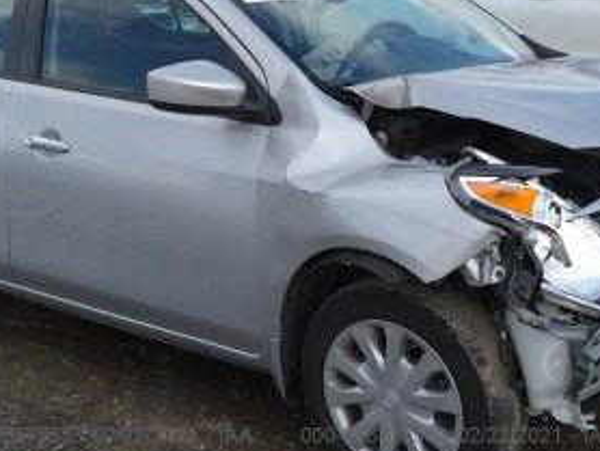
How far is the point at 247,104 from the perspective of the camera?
129 inches

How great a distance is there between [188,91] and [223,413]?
4.30 feet

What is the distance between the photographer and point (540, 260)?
2.87m

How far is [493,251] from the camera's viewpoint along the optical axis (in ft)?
9.49

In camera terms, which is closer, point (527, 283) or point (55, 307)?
point (527, 283)

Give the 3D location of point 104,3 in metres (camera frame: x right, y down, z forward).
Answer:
(-0.75, -0.85, 3.80)

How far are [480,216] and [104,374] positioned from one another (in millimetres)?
1986

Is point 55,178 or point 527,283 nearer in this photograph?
point 527,283

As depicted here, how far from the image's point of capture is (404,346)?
3.03m

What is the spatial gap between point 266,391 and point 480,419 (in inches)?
50.1

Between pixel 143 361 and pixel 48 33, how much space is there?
1.42m

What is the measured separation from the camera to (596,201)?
3.13 m

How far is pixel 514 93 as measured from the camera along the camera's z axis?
10.7 ft

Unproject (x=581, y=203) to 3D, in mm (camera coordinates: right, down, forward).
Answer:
(935, -73, 3349)

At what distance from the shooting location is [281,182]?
318 cm

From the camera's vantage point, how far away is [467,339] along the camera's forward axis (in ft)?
9.47

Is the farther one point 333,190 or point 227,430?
point 227,430

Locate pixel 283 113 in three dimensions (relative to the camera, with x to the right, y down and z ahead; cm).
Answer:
(-5, -37, 326)

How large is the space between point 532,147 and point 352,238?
78 cm

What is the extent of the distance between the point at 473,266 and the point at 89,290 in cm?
159

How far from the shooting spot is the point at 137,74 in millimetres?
3648
